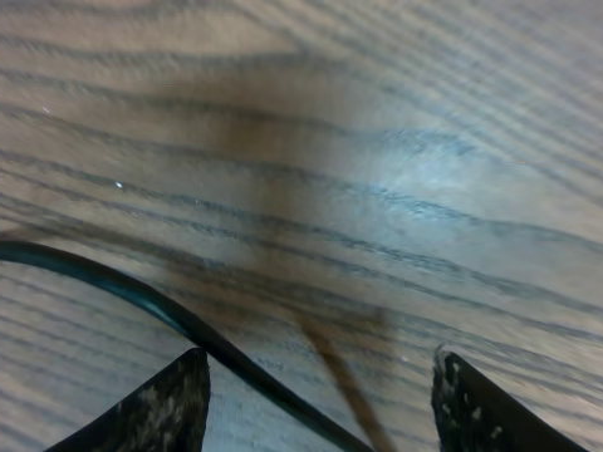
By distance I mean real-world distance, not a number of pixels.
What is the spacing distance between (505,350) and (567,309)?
2.2cm

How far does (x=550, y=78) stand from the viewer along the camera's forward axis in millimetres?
112

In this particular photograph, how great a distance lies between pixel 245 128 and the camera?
4.46 inches

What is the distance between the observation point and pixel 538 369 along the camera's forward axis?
118 millimetres

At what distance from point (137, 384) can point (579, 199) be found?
0.456ft

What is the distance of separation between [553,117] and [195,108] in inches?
3.99

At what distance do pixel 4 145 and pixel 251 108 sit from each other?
67mm

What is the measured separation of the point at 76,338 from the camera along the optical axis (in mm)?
118

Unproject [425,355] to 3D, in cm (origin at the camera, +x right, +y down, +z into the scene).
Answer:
(3.6, 3.8, 11.8)

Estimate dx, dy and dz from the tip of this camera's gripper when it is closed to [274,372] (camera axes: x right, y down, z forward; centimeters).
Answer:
(-1.2, 0.8, 2.3)

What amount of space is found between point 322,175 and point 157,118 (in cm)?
4.7

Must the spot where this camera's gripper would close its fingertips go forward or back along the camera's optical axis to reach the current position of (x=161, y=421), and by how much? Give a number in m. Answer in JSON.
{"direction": "back", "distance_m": 0.024}

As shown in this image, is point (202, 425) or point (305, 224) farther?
point (305, 224)

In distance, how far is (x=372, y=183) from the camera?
0.375ft

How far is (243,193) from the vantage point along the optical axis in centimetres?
11.5

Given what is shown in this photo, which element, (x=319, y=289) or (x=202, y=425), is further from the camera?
(x=319, y=289)

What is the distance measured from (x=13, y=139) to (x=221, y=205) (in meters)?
0.058

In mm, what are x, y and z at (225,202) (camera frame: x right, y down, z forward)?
(-21, -6, 115)

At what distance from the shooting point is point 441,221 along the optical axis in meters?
0.115

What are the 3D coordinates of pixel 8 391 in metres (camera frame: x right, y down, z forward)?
(-0.083, 0.047, 0.119)

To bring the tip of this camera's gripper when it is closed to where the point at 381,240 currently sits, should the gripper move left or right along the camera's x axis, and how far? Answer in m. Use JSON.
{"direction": "right", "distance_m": 0.018}

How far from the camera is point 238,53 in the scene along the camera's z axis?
112 millimetres

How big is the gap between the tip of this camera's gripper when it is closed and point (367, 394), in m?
0.032

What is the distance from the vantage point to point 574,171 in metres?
0.114
